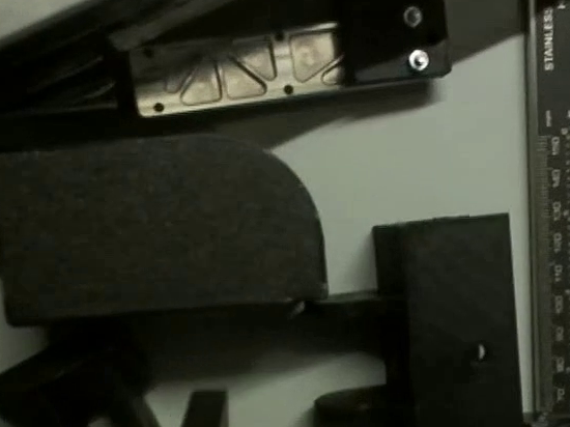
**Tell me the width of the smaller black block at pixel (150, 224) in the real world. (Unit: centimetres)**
4.4 centimetres.

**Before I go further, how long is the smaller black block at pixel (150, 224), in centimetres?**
8.1 centimetres.

